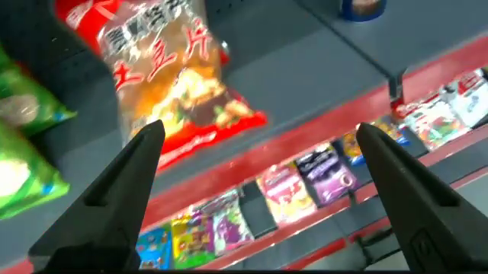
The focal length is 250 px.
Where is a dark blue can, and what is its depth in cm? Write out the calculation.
Pixel: (354, 14)
Opposite edges: (341, 11), (383, 11)
Apparent span = 383 − 341 = 42 px
Physical span ≈ 5.8 cm
Distance = focal length × physical span ÷ apparent span = 250 × 5.8 ÷ 42 = 34.5 cm
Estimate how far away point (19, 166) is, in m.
0.32
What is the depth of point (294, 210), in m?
0.64
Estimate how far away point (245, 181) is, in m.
0.32
